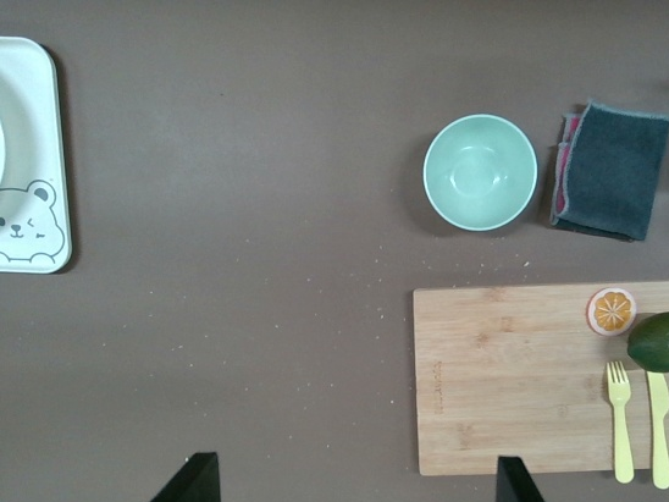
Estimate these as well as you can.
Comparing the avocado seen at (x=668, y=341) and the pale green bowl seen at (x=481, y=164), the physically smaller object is the avocado.
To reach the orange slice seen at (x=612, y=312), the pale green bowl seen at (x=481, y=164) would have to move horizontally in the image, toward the right.
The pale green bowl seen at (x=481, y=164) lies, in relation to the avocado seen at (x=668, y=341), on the left side of it in the image.
